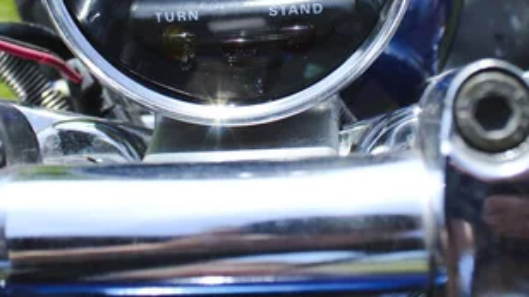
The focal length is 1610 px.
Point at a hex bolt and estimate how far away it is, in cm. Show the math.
Pixel: (495, 110)
Endpoints: (485, 71), (504, 151)
Size in pixels = sqrt((504 - 485)**2 + (151 - 71)**2) = 82 px
Real size ~ 1.4 cm
Distance from the camera = focal length * real size / size in pixels = 1610 * 1.4 / 82 = 27.5 cm
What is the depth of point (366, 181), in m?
0.263
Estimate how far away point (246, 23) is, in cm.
36.5
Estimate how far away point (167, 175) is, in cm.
26.7
